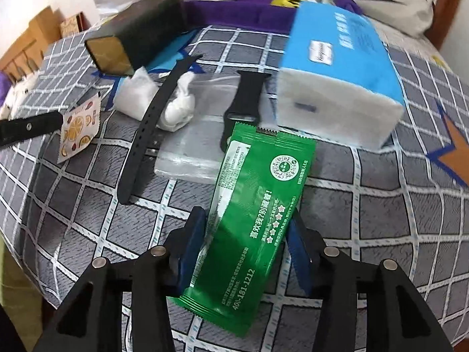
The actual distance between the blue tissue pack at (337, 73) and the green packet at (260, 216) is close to 9.4 cm.
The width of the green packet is 4.3 cm.
